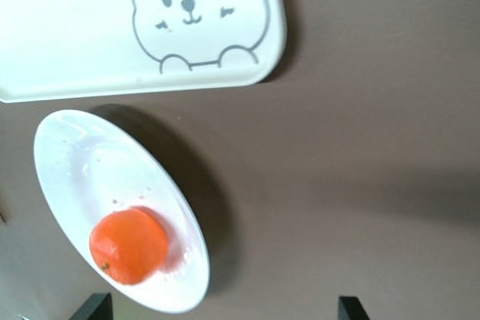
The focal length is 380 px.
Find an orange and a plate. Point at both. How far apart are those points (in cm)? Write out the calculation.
Orange: at (129, 240), depth: about 35.0 cm
Plate: at (94, 170), depth: about 39.8 cm
Offset in the image plane: about 8.1 cm
Depth offset = 39.8 - 35.0 = 4.8 cm
Distance = sqrt(offset in the image plane^2 + depth offset^2) = sqrt(8.1^2 + 4.8^2) = 9.4 cm
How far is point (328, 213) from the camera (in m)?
0.27
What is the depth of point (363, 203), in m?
0.25
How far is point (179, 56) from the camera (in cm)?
27.2
